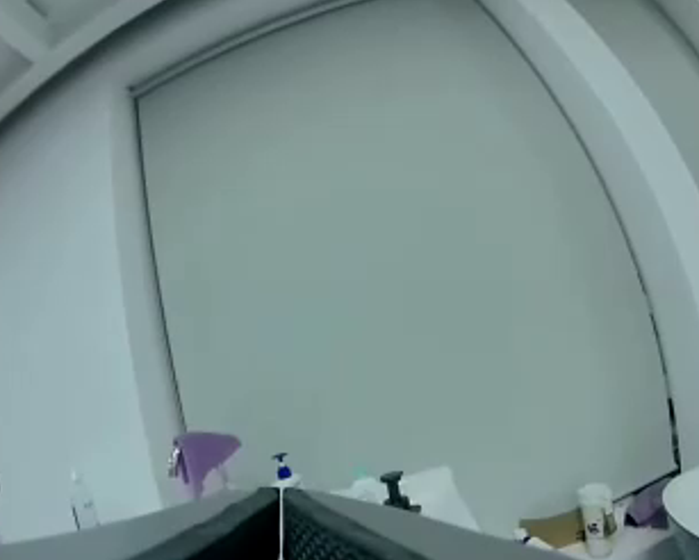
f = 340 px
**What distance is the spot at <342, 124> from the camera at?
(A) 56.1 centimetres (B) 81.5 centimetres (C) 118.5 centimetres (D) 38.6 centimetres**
C

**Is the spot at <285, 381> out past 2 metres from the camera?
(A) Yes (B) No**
B

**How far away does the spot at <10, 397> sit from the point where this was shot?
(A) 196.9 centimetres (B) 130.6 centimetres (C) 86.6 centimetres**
C

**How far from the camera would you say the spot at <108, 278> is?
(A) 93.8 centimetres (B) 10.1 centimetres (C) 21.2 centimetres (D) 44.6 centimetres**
A

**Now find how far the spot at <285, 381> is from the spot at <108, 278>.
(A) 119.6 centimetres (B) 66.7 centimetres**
B

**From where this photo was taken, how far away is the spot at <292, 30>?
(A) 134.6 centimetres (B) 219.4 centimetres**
A

